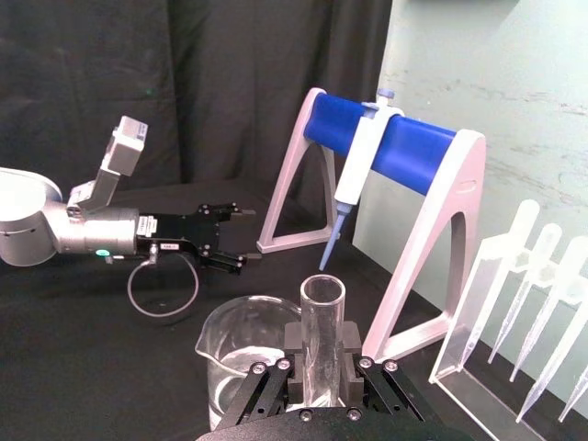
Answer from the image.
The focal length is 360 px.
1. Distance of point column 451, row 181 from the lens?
about 0.343 metres
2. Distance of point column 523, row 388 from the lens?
about 0.417 metres
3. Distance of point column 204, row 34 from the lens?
about 0.750 metres
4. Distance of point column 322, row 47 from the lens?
about 0.842 metres
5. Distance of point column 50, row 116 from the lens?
about 0.687 metres
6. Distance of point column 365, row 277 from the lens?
about 0.603 metres
